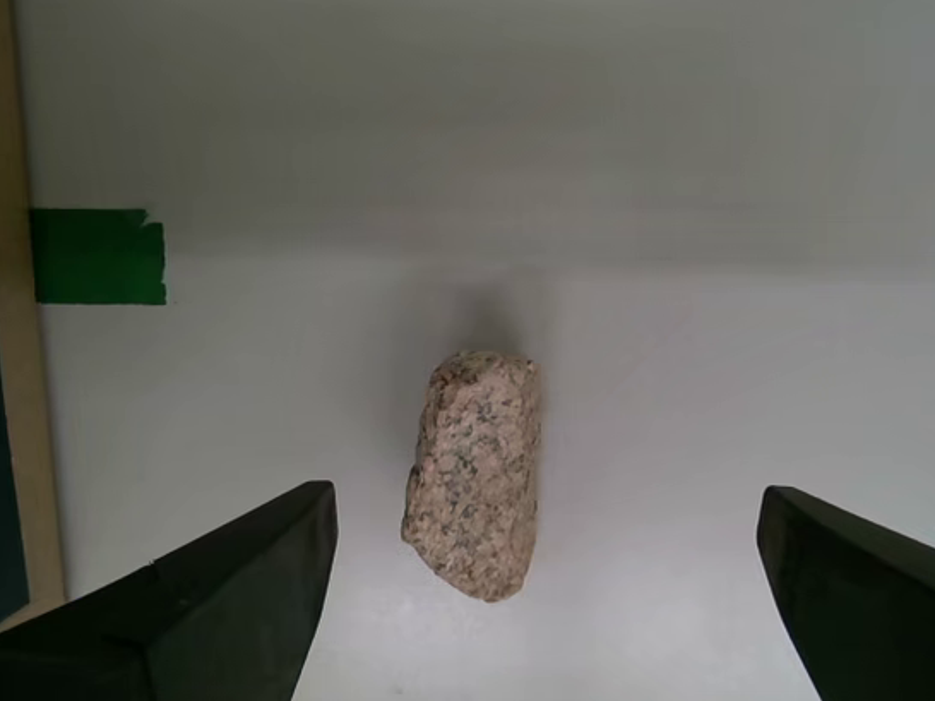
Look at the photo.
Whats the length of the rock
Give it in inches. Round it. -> The real-world length of the rock comes to approximately 2 inches.
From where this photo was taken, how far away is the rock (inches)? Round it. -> The distance between the lens and the rock is 6 inches.
